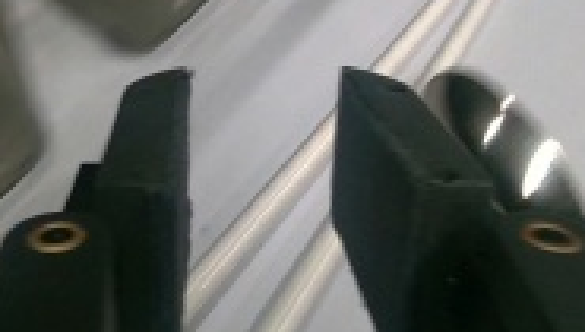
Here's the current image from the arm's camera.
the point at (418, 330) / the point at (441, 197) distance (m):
0.015
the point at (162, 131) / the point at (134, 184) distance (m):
0.013
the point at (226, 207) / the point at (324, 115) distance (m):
0.038
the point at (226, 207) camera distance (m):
0.172
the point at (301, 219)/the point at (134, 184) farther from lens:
point at (301, 219)
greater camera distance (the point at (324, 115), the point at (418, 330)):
point at (324, 115)
